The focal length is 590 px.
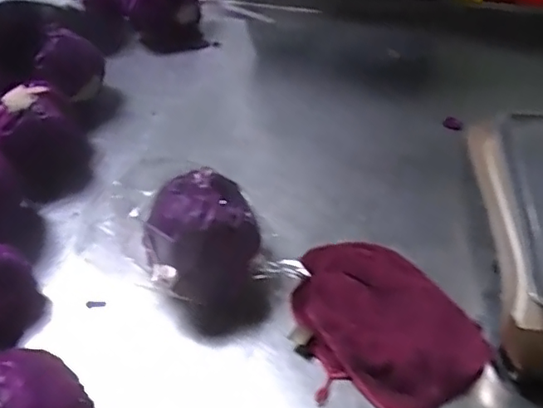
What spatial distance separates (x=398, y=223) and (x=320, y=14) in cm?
46.6

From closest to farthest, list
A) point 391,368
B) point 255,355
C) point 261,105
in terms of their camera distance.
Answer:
point 391,368
point 255,355
point 261,105

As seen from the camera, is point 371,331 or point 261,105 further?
point 261,105

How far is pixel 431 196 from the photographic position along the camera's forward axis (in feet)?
2.409

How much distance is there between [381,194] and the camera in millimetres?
742

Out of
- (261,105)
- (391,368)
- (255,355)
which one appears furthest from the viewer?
(261,105)

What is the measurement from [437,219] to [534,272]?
0.734ft

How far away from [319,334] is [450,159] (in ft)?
1.106

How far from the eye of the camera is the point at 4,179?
27.12 inches

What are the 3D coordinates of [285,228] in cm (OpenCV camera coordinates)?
(1.5, 2.7, 66.1)

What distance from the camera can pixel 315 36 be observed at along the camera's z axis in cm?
96.5

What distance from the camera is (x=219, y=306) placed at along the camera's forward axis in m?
0.588

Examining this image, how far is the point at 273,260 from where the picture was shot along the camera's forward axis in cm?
62.9

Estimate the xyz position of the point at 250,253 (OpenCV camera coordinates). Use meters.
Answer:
(-0.021, 0.050, 0.588)

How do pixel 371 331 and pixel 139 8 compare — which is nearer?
pixel 371 331

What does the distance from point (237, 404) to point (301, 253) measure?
0.170 meters

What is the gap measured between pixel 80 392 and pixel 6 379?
0.062 metres

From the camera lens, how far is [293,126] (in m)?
0.827

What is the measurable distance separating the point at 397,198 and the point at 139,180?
0.322m

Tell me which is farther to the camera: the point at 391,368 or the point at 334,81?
the point at 334,81

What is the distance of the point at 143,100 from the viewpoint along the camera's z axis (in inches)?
32.85

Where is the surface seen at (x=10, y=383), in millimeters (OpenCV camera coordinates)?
(-211, 145, 478)

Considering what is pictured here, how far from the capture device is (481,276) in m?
0.647
